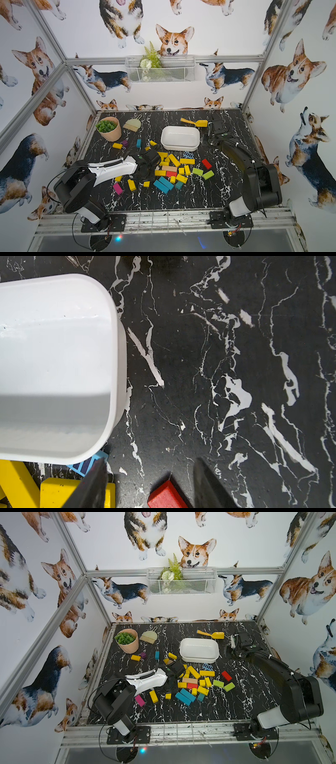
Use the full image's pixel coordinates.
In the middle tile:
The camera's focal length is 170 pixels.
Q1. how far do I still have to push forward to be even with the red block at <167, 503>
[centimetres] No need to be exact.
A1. 4

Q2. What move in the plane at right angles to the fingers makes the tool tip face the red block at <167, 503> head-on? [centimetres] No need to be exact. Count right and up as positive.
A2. [+2, -11]

